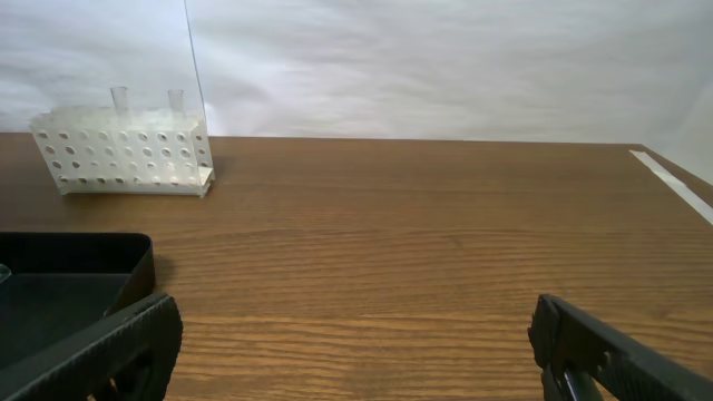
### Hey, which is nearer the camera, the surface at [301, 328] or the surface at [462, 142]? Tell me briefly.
The surface at [301, 328], I think.

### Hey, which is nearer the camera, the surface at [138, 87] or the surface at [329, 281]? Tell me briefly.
The surface at [329, 281], I think.

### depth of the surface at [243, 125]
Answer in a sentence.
The depth is 608 mm.

